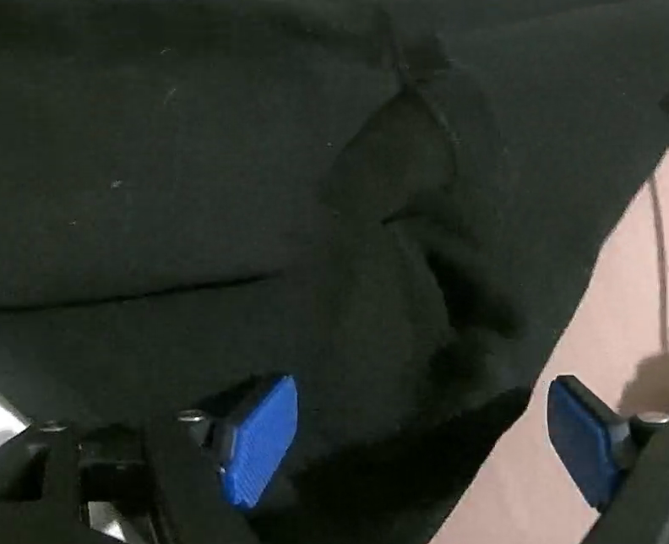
Which of the spot at pixel (541, 204) and the black garment @ (28, 57) is at the front, depth-wise?
the black garment @ (28, 57)
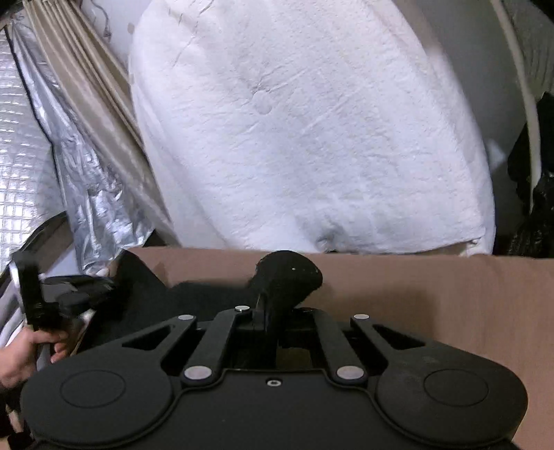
Which of the spot at pixel (328, 260) and the spot at pixel (185, 42) is at the front, depth-wise?
the spot at pixel (328, 260)
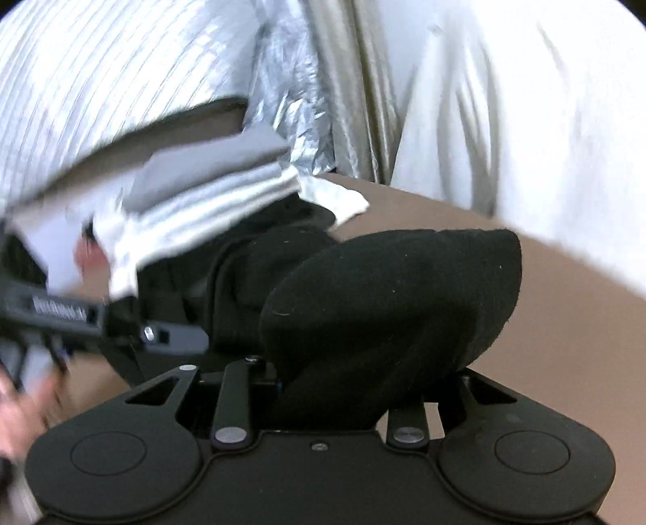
Which of the black garment @ (388, 307) and the brown desk @ (565, 323) is at the front, depth-wise?
the black garment
